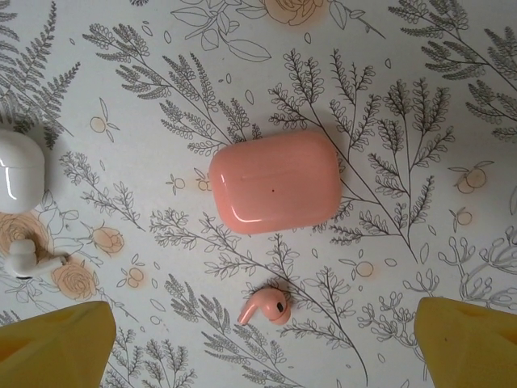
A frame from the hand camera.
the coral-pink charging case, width Approx. 2.3 inches
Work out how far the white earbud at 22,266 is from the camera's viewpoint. Approx. 7.1 inches
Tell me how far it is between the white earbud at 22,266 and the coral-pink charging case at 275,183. Approx. 6.1 inches
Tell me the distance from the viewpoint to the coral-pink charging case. Approx. 5.5 inches
